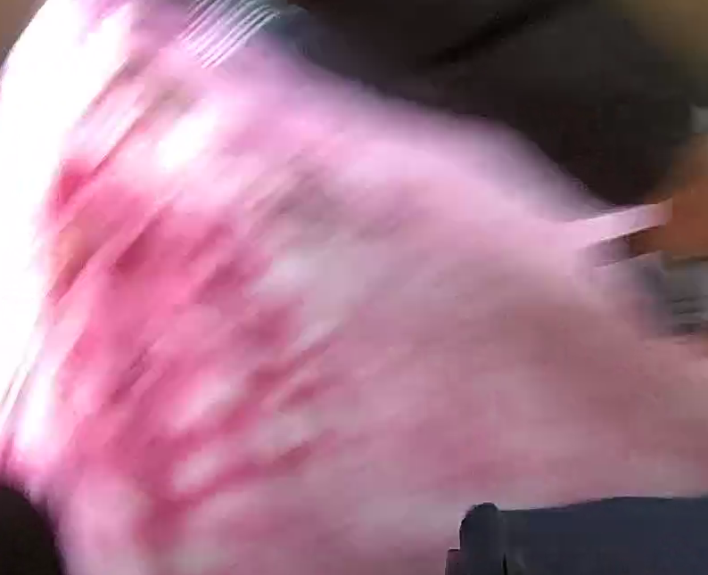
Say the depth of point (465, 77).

Around 23.2 cm.

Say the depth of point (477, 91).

Around 23.4 cm.

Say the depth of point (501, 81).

Around 23.1 cm.

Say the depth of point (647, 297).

Around 24.7 cm.

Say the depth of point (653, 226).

Around 24.6 cm.

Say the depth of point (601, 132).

Around 23.4 cm.

